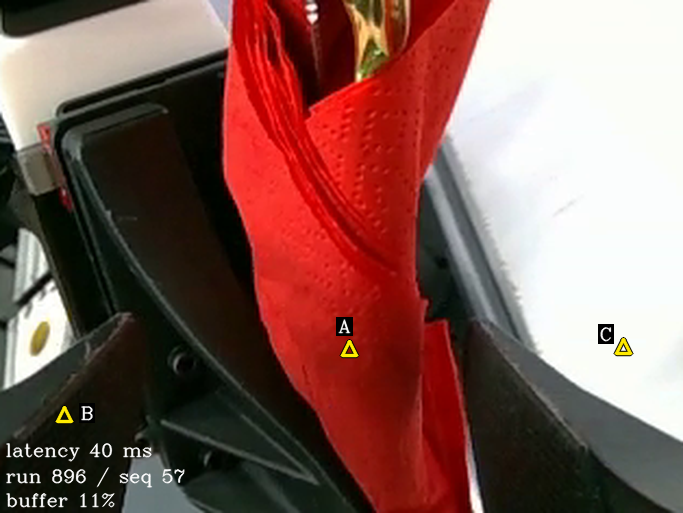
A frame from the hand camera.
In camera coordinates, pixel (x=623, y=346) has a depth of 18.3 inches.
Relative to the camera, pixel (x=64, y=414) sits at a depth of 4.0 inches.
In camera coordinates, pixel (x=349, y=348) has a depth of 5.6 inches.
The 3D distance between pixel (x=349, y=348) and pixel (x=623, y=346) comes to 14.0 inches.
